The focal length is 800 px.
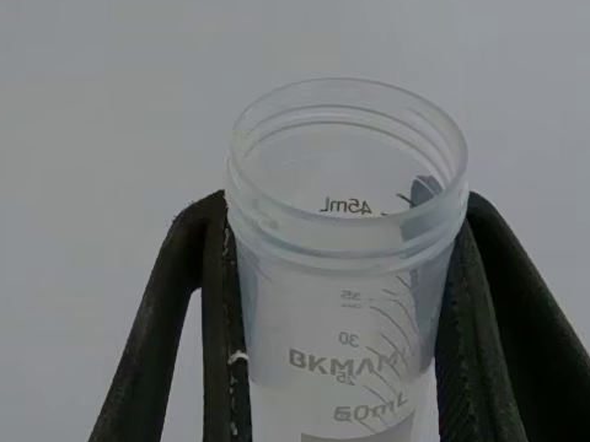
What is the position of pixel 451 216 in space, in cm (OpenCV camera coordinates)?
(2.9, -0.1, 15.0)

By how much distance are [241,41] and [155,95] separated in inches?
1.89

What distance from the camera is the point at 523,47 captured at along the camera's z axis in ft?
1.215

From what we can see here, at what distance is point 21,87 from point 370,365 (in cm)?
28.7

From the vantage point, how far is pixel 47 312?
1.225 feet

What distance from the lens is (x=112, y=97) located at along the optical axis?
38.1 centimetres

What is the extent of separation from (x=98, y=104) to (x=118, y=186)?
1.59 inches

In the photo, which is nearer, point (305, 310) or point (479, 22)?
point (305, 310)

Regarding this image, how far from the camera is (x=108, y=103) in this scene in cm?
38.1

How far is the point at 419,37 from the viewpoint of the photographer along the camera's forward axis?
0.374 metres

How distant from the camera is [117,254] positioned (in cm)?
37.4

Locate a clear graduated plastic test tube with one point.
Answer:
(346, 226)

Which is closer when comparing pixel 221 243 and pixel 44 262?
pixel 221 243

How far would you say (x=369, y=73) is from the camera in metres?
0.373

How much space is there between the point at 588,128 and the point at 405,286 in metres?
0.249

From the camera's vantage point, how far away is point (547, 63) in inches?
14.53

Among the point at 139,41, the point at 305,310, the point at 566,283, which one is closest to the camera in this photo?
the point at 305,310

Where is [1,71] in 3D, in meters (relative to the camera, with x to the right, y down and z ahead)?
(-0.143, -0.072, 0.386)
